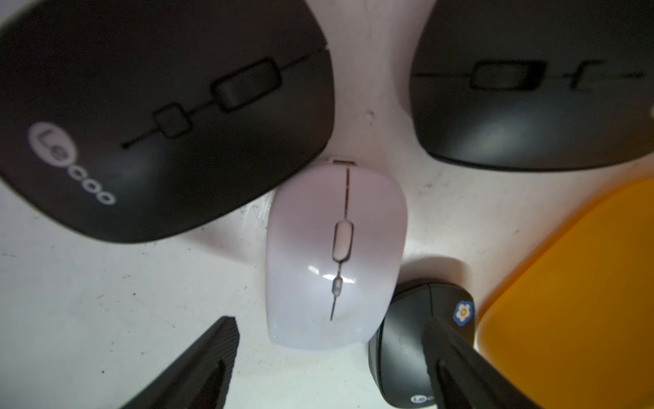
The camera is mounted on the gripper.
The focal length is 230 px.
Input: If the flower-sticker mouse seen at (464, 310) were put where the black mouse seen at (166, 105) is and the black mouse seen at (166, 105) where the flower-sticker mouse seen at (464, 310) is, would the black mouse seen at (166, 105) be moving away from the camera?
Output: yes
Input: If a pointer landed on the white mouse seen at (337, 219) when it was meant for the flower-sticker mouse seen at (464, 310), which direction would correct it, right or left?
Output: right
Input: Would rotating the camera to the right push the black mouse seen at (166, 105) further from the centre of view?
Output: yes
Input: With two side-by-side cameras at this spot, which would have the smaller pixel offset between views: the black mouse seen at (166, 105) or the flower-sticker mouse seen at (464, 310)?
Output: the flower-sticker mouse
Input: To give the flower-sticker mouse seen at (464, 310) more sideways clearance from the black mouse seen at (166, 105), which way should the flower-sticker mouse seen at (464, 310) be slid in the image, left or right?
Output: right
